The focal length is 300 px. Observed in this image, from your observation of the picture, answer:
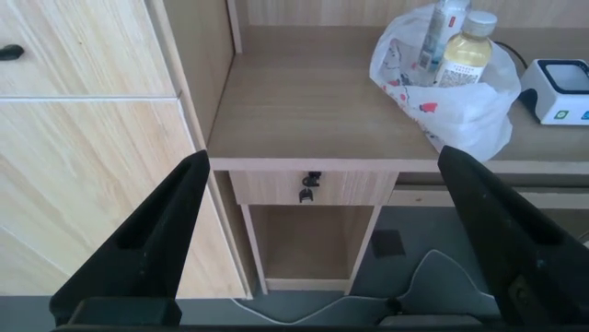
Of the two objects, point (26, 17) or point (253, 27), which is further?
point (253, 27)

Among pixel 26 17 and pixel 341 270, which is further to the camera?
pixel 341 270

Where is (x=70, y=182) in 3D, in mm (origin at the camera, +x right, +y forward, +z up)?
(-376, 506, -12)

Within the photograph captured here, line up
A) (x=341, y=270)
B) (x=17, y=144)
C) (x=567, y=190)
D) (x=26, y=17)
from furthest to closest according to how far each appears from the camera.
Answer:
1. (x=341, y=270)
2. (x=567, y=190)
3. (x=17, y=144)
4. (x=26, y=17)

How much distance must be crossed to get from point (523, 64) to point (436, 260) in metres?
0.685

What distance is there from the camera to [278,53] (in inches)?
26.26

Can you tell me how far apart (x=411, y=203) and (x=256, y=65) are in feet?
1.382

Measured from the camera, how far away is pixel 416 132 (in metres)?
0.512

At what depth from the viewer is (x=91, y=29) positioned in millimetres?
322

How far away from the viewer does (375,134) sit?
508 millimetres

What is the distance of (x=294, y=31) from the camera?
0.732 m

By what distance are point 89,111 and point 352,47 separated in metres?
0.537

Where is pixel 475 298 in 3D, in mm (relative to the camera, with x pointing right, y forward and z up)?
(601, 1002, -408)

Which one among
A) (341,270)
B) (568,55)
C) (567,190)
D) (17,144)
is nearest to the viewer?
(17,144)

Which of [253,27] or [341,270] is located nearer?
[253,27]

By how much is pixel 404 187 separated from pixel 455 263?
692 mm

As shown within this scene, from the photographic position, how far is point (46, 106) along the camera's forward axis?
39.3cm

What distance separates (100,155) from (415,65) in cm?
61.2

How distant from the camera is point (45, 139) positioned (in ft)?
1.429

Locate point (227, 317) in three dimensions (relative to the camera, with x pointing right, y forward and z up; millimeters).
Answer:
(-212, 968, -456)

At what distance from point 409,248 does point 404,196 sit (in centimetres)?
61.5

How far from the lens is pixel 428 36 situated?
20.96 inches

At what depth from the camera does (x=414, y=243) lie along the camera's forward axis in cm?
111.0
